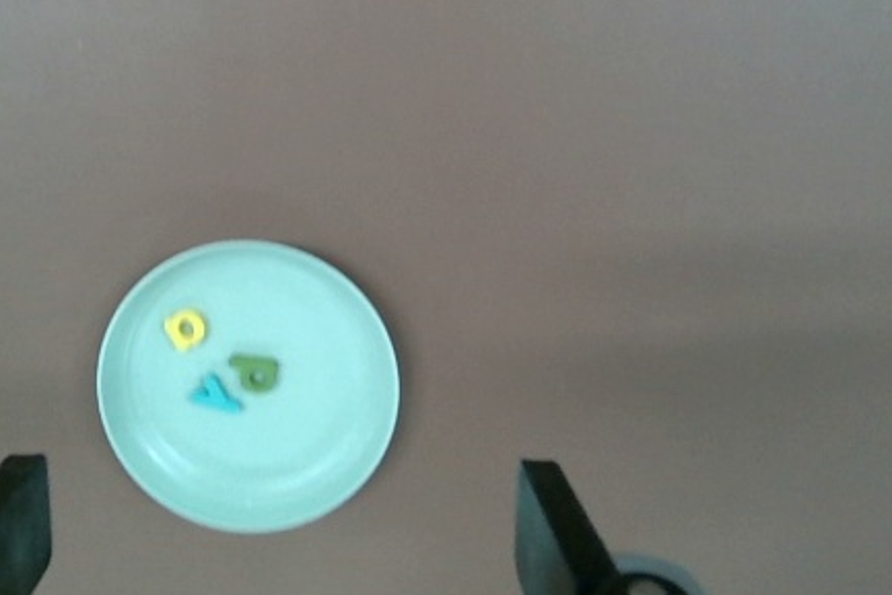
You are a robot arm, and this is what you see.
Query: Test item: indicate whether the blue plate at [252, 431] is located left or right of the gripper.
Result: left
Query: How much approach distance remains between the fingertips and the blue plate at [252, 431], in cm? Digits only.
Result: 36.5
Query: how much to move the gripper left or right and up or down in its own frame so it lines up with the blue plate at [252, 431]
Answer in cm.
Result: left 4.8 and down 14.9
